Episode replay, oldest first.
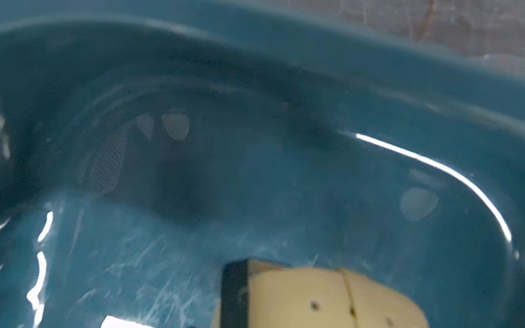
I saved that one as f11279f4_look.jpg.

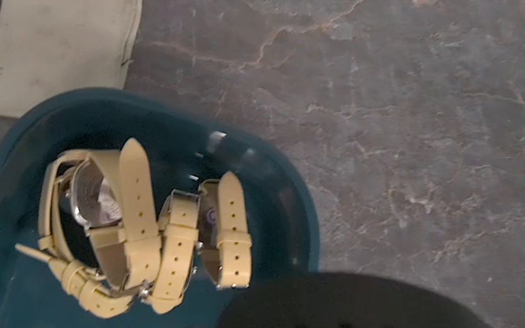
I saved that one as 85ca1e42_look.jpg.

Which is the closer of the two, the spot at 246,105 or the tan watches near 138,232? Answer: Should be the tan watches near 138,232.
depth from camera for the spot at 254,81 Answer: Its depth is about 30.9 cm.
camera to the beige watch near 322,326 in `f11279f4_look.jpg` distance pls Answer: It's 8.3 cm away.
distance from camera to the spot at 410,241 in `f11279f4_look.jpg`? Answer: 12.5 cm or so.
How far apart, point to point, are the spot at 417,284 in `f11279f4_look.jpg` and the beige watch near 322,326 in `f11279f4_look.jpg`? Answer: Looks like 5.6 cm.
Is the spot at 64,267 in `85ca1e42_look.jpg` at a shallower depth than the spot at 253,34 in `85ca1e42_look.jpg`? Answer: Yes
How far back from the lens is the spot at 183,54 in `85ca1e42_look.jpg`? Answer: Approximately 29.4 cm.
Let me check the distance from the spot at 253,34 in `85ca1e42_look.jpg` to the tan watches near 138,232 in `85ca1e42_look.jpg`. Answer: Looks like 18.2 cm.
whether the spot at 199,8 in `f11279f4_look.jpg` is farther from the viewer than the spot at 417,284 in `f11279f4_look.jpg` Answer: No
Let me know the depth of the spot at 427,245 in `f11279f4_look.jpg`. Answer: The camera is 12.6 cm from the spot at 427,245 in `f11279f4_look.jpg`.
